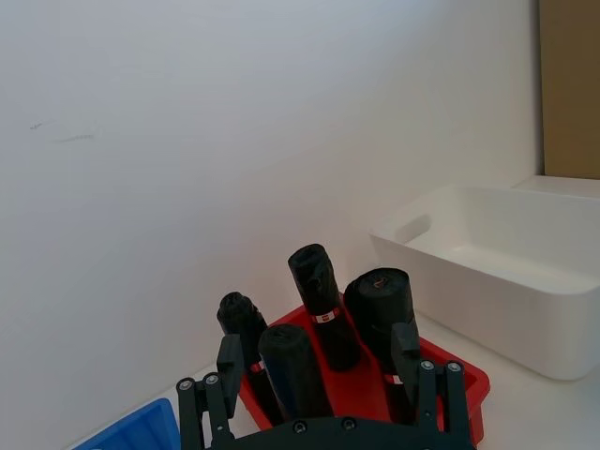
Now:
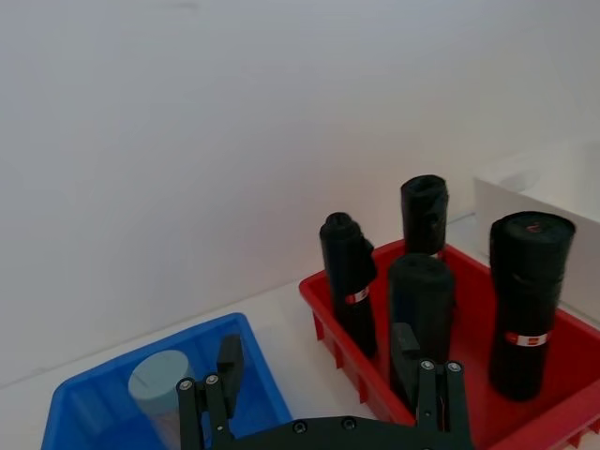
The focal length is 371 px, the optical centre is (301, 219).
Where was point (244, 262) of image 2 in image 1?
[176, 346]
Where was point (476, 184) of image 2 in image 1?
[372, 239]
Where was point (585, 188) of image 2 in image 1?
[472, 225]
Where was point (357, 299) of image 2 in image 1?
[262, 367]
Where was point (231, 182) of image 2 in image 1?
[150, 274]
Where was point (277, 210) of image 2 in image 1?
[200, 291]
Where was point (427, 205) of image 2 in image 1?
[310, 272]
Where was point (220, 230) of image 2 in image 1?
[147, 319]
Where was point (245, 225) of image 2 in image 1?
[170, 311]
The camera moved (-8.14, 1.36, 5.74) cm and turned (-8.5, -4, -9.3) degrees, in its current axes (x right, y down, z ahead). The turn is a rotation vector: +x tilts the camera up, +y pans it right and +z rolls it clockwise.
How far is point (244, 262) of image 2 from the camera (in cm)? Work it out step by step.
Same point in image 1: (176, 346)
Lens distortion: small
With the camera's turn undone = (176, 346) rotated by (8.5, 4, 9.3) degrees = (194, 267)
Parallax in x = 194 - 244 = -50 px
Pixels from centre = 194 - 301 = -107 px
Depth = (focal length * move right - pixels from centre * move ahead) / parallax = (371 * (-8.14) - (-107) * 5.74) / (-50) = (-3019.94 - (-614.18)) / (-50) = -2405.76 / (-50) = 48.1 cm
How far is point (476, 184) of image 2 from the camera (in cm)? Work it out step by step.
Same point in image 1: (372, 239)
Lens distortion: small
With the camera's turn undone = (372, 239) rotated by (8.5, 4, 9.3) degrees = (399, 198)
Parallax in x = 399 - 476 = -77 px
Pixels from centre = 399 - 301 = 98 px
Depth = (focal length * move right - pixels from centre * move ahead) / parallax = (371 * (-8.14) - 98 * 5.74) / (-77) = (-3019.94 - 562.52) / (-77) = -3582.46 / (-77) = 46.5 cm
